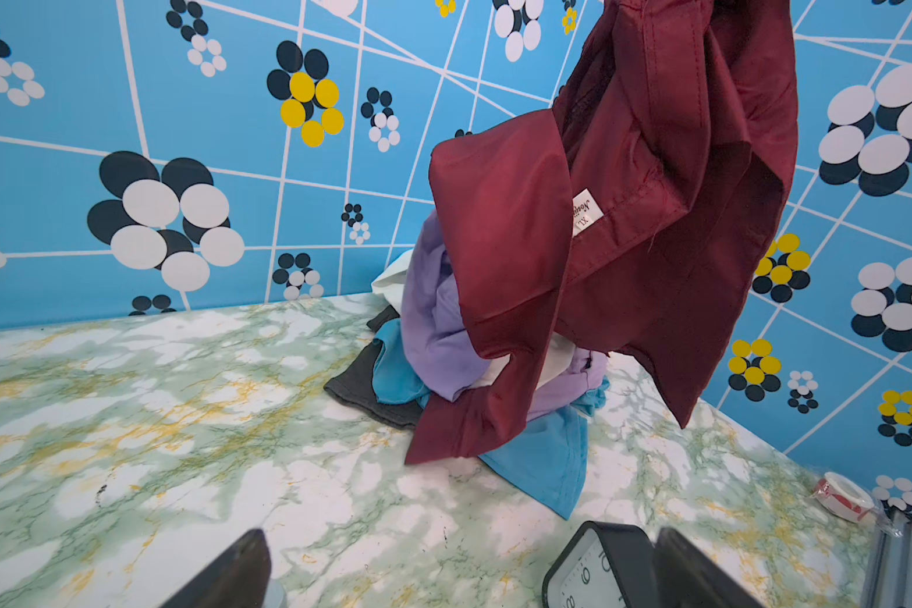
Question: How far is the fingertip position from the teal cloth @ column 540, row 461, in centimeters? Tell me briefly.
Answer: About 38.3 cm from the teal cloth @ column 540, row 461.

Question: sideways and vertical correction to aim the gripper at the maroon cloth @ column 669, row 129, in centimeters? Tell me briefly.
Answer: Roughly 13.0 cm right and 8.1 cm up.

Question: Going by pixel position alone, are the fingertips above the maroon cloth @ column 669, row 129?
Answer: No.

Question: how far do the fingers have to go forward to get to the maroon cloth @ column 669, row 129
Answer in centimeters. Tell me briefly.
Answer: Around 19.7 cm to go.

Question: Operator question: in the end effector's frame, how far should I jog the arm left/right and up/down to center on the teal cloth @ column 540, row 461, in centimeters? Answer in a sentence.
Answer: It's 10.2 cm right and 24.6 cm down.

